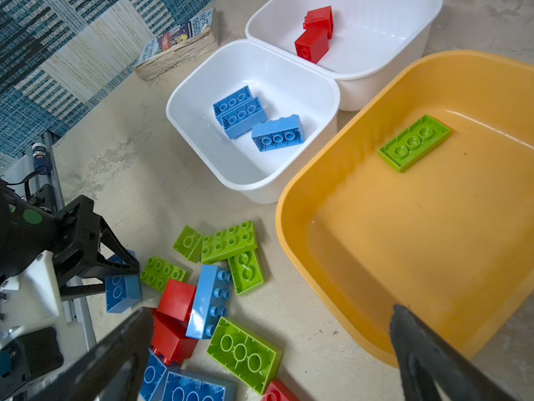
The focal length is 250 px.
Prompt: In the camera image, which side of the blue brick at (213, 293), right or left, is the one farther from the gripper?
[A] right [B] left
Response: B

Prompt: Asked which side of the blue brick at (213, 293) the green brick at (409, 147) is on, which answer would be a lie, right or left?
[A] right [B] left
Response: B

Prompt: Sweeping sideways from the photo's centre, which direction gets you to the edge without ever passing the green brick at (409, 147), left or right?
[A] right [B] left
Response: B

Prompt: Would the white tub at (385, 11) have to move rightward in the picture to reach its centre?
[A] yes [B] no
Response: B

